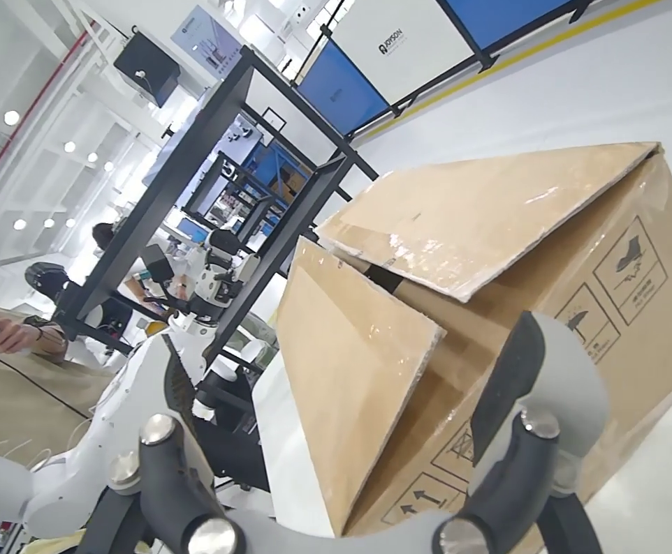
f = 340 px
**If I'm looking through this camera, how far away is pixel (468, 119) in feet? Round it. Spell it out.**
Eight feet

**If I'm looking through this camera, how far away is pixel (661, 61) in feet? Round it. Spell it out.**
Four feet

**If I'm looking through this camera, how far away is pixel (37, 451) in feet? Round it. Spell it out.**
Two feet

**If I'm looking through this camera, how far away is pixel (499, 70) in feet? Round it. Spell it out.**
Eight feet

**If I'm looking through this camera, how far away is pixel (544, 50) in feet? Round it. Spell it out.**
Seven feet

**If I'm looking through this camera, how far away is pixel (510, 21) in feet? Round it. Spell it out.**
Seven feet

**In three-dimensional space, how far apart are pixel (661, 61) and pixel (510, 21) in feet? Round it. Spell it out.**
Four feet

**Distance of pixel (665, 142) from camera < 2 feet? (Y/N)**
N

